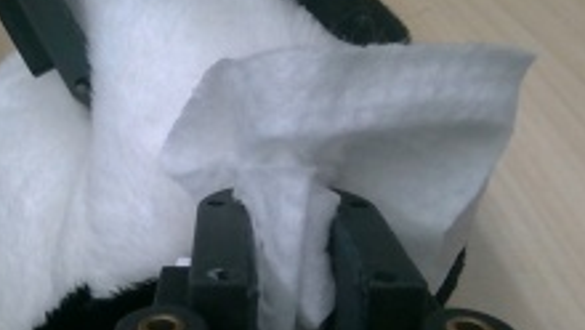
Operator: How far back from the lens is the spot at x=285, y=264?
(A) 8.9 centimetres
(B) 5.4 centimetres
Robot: A
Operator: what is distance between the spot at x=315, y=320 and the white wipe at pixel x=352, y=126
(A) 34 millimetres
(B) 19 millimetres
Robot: A
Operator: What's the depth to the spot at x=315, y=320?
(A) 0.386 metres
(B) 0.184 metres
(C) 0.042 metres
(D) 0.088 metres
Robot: D
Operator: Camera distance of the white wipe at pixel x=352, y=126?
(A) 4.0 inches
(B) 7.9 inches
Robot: A
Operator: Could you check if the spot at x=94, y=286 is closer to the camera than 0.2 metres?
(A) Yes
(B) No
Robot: A
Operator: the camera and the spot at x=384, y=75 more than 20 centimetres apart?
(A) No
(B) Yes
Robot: A
